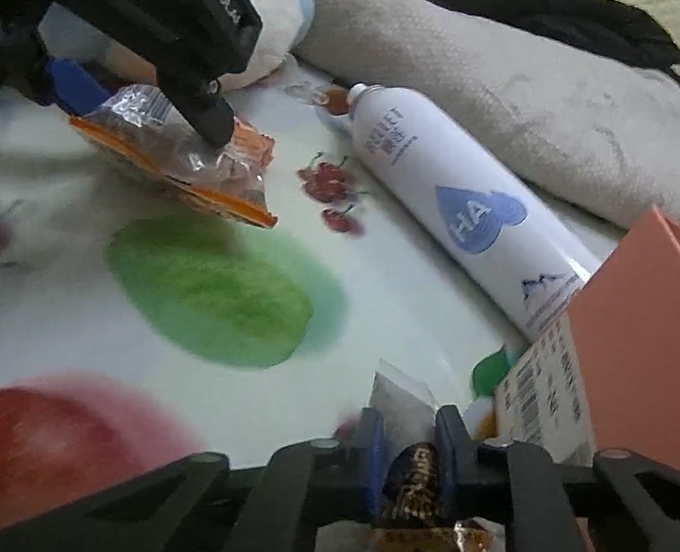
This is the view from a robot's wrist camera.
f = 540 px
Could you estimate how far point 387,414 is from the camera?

approx. 12.9 centimeters

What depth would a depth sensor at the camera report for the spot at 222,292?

approx. 22.5 centimeters

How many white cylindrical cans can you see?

I can see one white cylindrical can.

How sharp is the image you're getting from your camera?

The image is somewhat soft and grainy, though the larger objects are still clear.

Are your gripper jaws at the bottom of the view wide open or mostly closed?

Mostly closed.

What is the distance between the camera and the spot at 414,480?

approx. 11.7 centimeters

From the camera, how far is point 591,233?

approx. 42.6 centimeters

